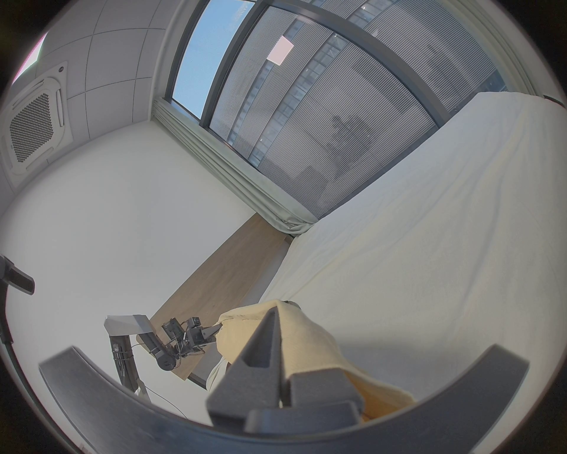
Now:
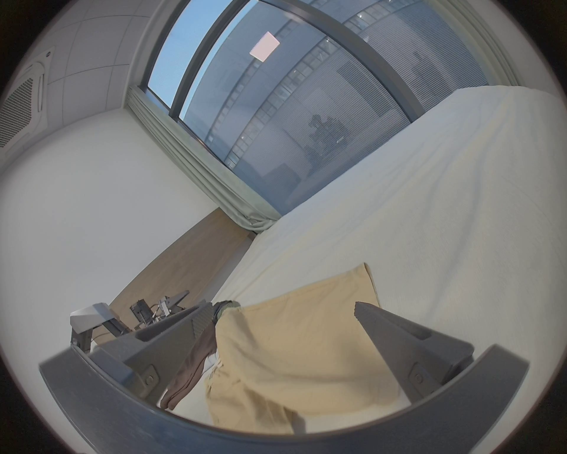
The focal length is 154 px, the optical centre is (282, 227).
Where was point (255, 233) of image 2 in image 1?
[292, 236]
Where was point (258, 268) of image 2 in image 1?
[309, 270]
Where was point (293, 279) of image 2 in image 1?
[354, 278]
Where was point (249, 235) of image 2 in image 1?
[286, 238]
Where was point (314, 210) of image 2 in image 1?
[357, 215]
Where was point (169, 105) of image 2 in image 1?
[198, 116]
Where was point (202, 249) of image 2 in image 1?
[245, 253]
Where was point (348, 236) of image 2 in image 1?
[400, 241]
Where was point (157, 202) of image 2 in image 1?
[198, 210]
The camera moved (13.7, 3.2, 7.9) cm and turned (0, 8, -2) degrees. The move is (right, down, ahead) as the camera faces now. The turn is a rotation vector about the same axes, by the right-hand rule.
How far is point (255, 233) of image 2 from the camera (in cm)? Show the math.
In image 1: (292, 236)
Lens distortion: small
With the camera's turn undone = (292, 236) rotated by (0, -8, 2) degrees = (270, 236)
Parallax in x = 270 - 255 = 15 px
Pixels from centre = 270 - 282 = -12 px
Depth = (focal length × move right - pixels from centre × move ahead) / parallax = (154 × 13.7 - (-12) × 7.9) / 15 = (2109.8 - (-94.8)) / 15 = 2204.6 / 15 = 147.0 cm
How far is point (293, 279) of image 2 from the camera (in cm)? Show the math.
In image 1: (354, 278)
Lens distortion: too large to triangulate
Estimated depth ≈ 42.3 cm
